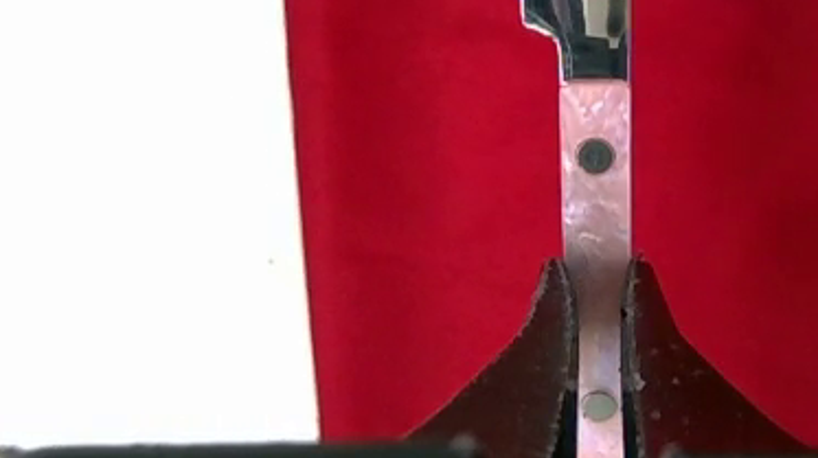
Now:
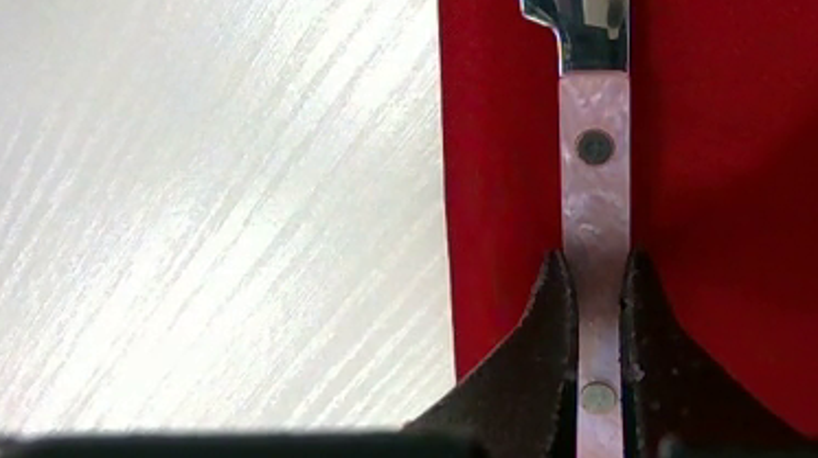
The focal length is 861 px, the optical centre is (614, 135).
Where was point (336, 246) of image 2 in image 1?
[218, 110]
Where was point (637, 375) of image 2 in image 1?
on the gripper
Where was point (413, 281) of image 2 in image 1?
[275, 135]
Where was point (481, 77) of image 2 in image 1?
out of view
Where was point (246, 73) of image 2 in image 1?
out of view
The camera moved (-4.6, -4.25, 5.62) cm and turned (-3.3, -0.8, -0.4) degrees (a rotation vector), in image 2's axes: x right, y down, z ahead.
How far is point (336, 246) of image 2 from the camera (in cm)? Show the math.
In image 1: (218, 110)
Lens distortion: small
With the camera's turn undone = (218, 110) rotated by (3.3, 0.8, 0.4) degrees = (232, 58)
Shift in y = 58 − 246 = -188 px
Pixels from centre = 58 − 135 = -77 px
Depth = (focal length × move down − pixels from centre × move ahead) ÷ shift = (861 × (-4.25) − (-77) × 5.62) ÷ (-188) = (-3659.25 − (-432.74)) ÷ (-188) = -3226.51 ÷ (-188) = 17.2 cm
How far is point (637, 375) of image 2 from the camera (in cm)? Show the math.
In image 1: it moves with the camera, so can't triangulate
Estimated depth ≈ 8.9 cm
